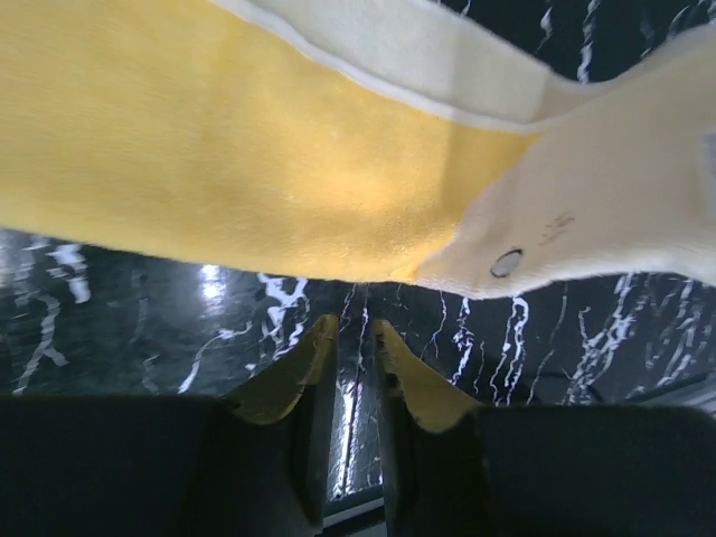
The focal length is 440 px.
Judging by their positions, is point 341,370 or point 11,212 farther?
point 341,370

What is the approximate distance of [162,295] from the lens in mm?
203

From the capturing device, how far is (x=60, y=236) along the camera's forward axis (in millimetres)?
169

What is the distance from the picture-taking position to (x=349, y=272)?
234mm

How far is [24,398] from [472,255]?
0.220 metres

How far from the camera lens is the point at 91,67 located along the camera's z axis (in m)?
0.153

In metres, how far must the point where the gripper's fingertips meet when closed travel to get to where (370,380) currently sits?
0.143

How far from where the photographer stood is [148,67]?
0.528 ft

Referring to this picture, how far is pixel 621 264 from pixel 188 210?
17.7 cm

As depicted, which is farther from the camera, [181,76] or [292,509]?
[181,76]

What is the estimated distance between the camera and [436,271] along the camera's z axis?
0.810ft

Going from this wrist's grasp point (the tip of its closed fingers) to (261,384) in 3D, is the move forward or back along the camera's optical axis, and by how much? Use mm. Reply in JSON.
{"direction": "back", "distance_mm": 63}

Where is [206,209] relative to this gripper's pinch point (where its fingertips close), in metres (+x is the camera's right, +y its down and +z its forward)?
(-0.064, -0.046, 0.039)

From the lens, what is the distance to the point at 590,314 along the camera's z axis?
0.367 m

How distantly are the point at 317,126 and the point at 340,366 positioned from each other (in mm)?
142

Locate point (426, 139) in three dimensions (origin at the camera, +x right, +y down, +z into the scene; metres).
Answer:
(0.035, -0.069, 0.227)

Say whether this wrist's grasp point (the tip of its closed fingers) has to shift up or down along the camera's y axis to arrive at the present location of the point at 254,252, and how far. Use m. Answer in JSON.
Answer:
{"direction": "up", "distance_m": 0.029}

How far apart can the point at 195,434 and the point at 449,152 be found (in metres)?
0.222

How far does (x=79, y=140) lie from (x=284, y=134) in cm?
7.8

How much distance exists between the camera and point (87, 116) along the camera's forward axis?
15.8cm

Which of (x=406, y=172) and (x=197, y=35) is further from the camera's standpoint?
(x=406, y=172)

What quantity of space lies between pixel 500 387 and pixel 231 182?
0.876 feet

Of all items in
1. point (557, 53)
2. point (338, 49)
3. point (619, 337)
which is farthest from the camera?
point (619, 337)

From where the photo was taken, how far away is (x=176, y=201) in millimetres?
181

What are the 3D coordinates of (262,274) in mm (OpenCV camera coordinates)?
(-49, 1, 221)

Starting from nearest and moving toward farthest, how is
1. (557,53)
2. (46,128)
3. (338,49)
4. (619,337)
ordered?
(46,128) < (338,49) < (557,53) < (619,337)

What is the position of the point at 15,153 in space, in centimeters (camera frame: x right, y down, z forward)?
(-12.1, -4.2, 15.2)
